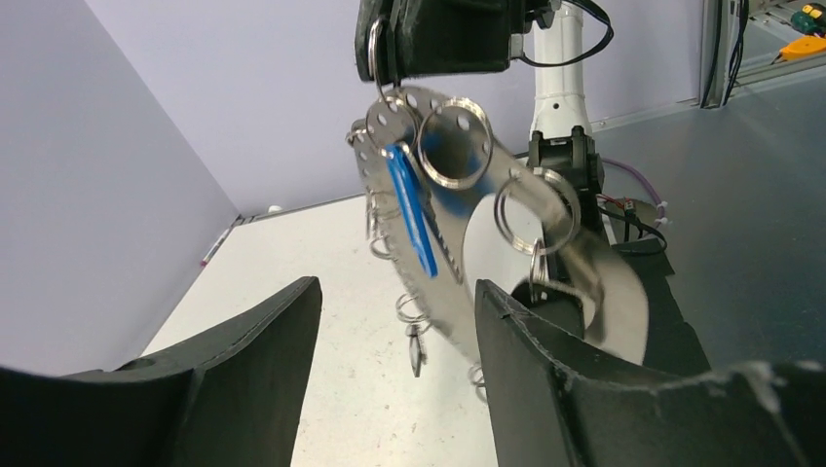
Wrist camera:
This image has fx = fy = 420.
### How far to the left or right of where the gripper is pointing is the blue-capped key? (in centimeters) Answer in a sentence.
With respect to the gripper tips, the lateral displacement of the blue-capped key is 0.3 centimetres to the right.

### The blue-capped key: how far in front of the fingers, along the direction the hand points? (in centimeters) Answer in a sentence.
Ignoring sideways offset, the blue-capped key is ahead of the fingertips along the gripper's axis by 1.5 centimetres.

